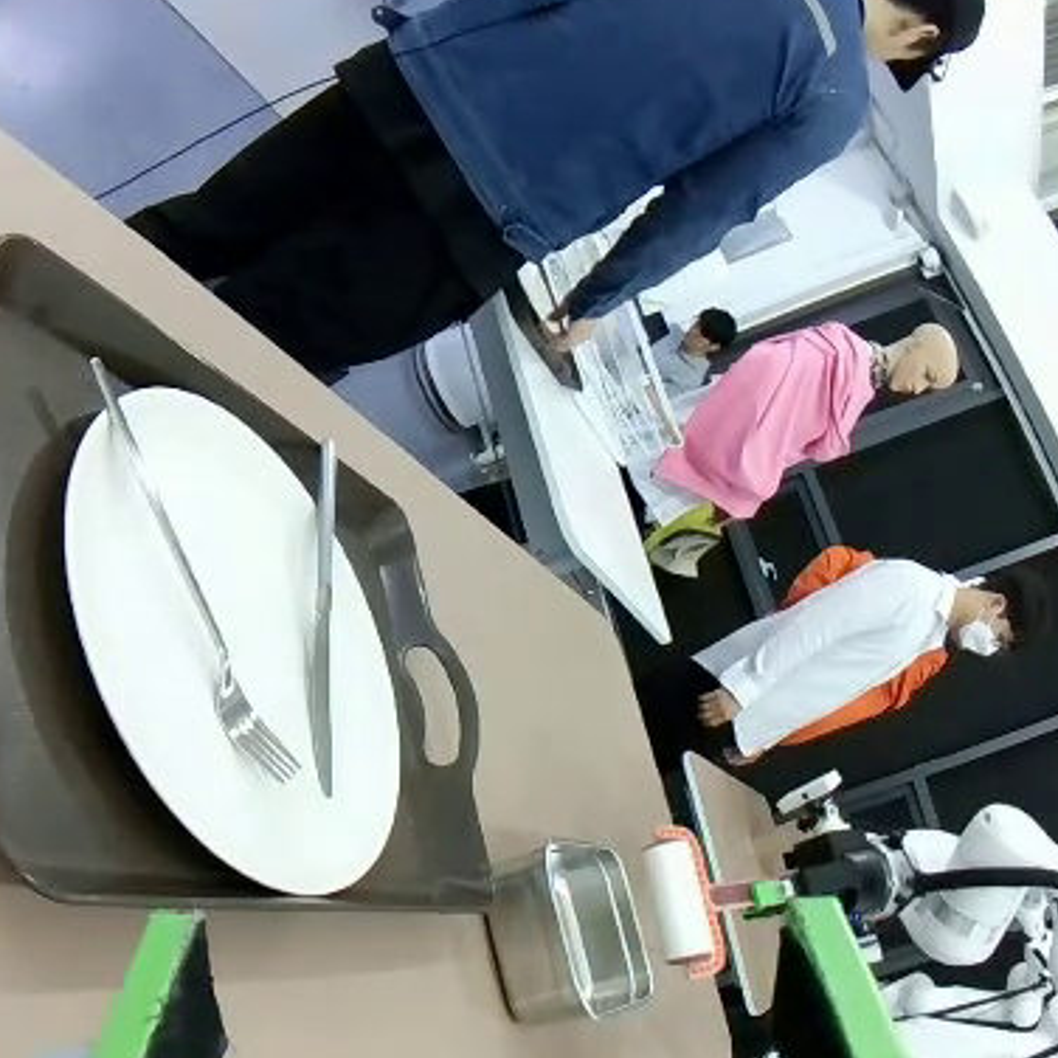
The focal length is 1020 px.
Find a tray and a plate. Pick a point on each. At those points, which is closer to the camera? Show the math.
Tray: at (74, 817), depth ≈ 35.0 cm
Plate: at (243, 513), depth ≈ 51.5 cm
Depths: 35.0 < 51.5
Closer to the camera: tray
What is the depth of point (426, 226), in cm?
117.5
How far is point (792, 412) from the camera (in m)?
2.522
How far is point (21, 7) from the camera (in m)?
1.863
